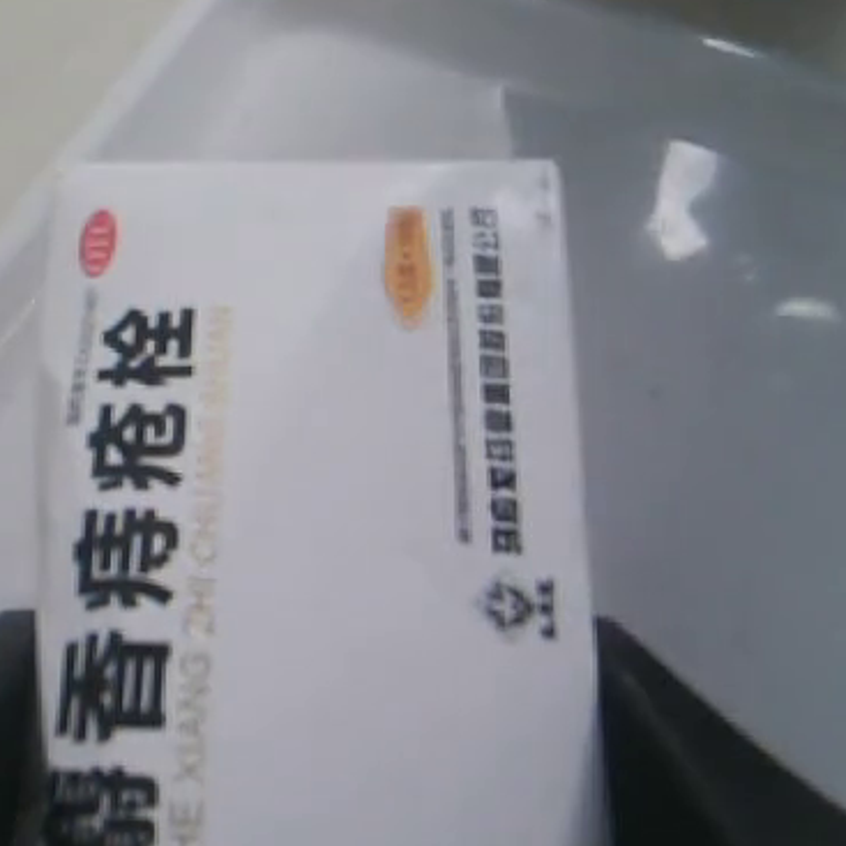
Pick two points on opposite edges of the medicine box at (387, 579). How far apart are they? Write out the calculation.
Actual size ~ 4.9 cm
Edge pixels: (42, 579), (588, 579)
Size in the image = 588 - 42 = 546 px
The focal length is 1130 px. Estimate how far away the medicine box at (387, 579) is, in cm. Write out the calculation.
Depth = focal length * actual size / size in the image = 1130 * 4.9 / 546 = 10.1 cm
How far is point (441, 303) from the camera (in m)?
0.110
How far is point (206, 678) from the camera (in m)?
0.097
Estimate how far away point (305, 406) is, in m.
0.106
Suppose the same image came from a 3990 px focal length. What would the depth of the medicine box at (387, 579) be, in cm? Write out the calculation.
Depth = focal length * actual size / size in the image = 3990 * 4.9 / 546 = 35.8 cm
